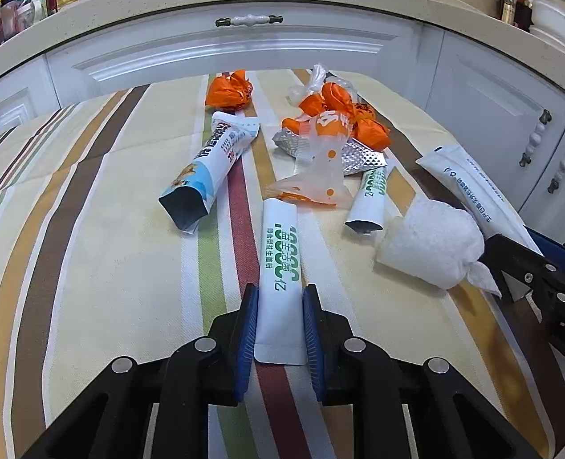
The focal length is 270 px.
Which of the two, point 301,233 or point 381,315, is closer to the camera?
point 381,315

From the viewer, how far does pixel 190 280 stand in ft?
0.44

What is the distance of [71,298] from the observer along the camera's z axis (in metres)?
0.12

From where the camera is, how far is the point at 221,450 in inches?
3.17

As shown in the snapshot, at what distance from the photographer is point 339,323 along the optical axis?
0.312 ft

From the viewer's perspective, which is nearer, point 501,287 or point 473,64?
point 501,287

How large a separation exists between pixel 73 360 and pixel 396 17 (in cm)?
71.4

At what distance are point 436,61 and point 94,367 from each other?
2.426 ft

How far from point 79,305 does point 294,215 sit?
13.5 cm

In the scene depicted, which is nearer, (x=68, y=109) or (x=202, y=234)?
(x=202, y=234)

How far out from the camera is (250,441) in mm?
84

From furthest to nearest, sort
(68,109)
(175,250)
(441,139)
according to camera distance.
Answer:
(68,109)
(441,139)
(175,250)

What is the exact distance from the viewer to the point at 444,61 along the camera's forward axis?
1.489ft

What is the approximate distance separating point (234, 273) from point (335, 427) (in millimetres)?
88

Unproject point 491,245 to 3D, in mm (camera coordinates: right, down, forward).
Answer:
(121, 9, 125)

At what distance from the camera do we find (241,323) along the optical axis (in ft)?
0.31

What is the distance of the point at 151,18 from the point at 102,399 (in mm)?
509

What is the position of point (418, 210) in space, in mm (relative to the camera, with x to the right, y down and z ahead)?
(66, -9, 123)

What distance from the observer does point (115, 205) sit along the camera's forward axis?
0.17 metres

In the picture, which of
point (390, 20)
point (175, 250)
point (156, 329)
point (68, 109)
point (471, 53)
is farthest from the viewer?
point (390, 20)

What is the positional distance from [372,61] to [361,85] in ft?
0.83

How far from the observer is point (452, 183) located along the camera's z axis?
162 mm

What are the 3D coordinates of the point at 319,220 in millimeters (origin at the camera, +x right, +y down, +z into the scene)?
(22, -5, 162)
